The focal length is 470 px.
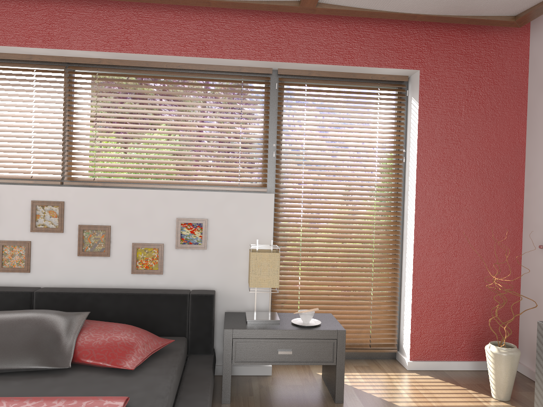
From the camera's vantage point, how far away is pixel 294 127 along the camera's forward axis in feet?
11.2

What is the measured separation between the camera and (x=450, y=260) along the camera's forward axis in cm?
332

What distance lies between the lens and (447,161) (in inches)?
130

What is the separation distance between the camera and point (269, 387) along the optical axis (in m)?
2.90

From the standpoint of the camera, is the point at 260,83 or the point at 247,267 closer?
the point at 247,267

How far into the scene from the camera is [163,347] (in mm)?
2516

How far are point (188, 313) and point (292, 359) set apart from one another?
2.29 feet

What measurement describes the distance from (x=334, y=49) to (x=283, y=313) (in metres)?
1.82

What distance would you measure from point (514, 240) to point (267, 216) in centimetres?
179

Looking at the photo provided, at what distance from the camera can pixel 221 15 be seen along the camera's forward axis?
317 centimetres

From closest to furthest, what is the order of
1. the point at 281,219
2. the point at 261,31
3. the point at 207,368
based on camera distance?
1. the point at 207,368
2. the point at 261,31
3. the point at 281,219

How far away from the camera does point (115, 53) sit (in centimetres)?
314

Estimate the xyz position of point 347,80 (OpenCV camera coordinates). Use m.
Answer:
(0.56, -0.91, 3.45)

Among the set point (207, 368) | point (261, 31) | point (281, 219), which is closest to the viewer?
point (207, 368)

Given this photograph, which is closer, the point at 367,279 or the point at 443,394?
the point at 443,394

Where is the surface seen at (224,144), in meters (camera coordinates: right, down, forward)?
(-0.34, -0.42, 3.36)

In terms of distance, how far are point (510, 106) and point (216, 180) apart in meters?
2.17

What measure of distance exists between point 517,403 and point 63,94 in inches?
140

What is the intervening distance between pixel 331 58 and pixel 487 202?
4.93ft

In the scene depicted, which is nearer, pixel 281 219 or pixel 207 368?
pixel 207 368

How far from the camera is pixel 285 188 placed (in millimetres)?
3456

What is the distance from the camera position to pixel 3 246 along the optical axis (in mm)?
2965

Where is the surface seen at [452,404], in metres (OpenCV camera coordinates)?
(1.06, 1.17, 2.75)
